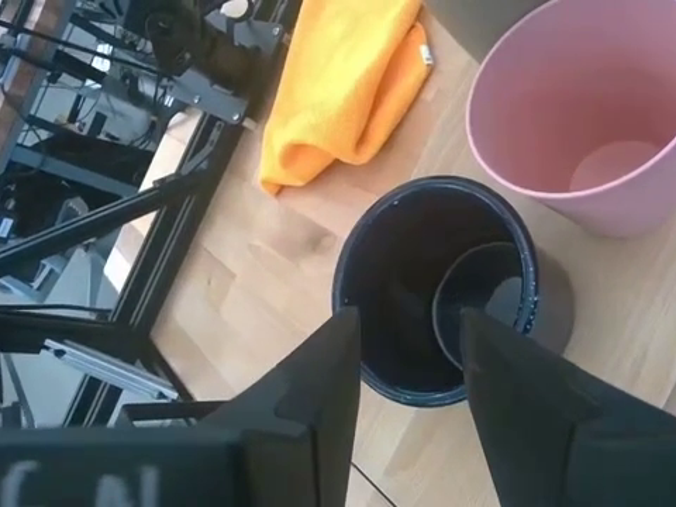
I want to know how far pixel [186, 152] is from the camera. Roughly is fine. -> approximately 61 cm
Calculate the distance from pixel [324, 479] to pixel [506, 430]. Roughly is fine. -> approximately 4 cm
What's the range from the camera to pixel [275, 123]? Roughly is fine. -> approximately 48 cm
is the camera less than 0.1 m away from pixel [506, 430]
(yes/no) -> yes
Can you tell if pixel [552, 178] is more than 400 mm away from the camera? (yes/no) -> no
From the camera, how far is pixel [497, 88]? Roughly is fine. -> approximately 19 cm
